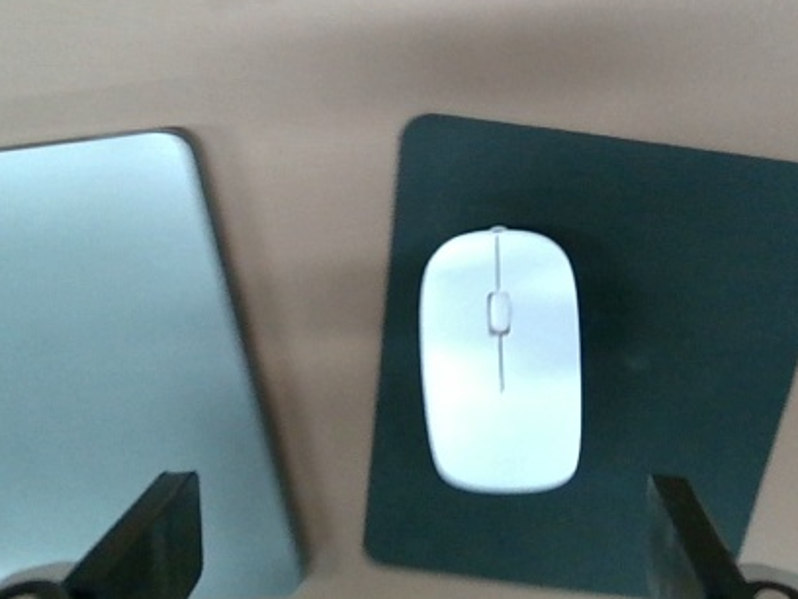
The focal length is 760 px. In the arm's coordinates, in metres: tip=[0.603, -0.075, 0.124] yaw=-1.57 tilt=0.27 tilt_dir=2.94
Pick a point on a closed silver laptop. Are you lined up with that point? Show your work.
Closed silver laptop: pixel (18, 355)
Going straight down, the gripper lands at: (461, 270)
Gap right in the picture ≈ -0.174 m
Gap up in the picture ≈ -0.038 m
Picture right, in the arm's axes = (cos(yaw), sin(yaw)) = (cos(-1.57), sin(-1.57)) = (0.001, -1.000)
Picture up, in the arm's axes = (-sin(yaw), cos(yaw)) = (1.000, 0.001)
Move = gap right * picture right + gap up * picture up = -0.174 * (0.001, -1.000) + (-0.038) * (1.000, 0.001) = (-0.038, 0.174) m
Goal = tip + move = (0.603, -0.075) + (-0.038, 0.174) = (0.565, 0.099) m
Distance to move = sqrt((-0.038)^2 + 0.174^2) = 0.178 m
Lined up (within 0.02 m)? 0.178 >= 0.02, so no
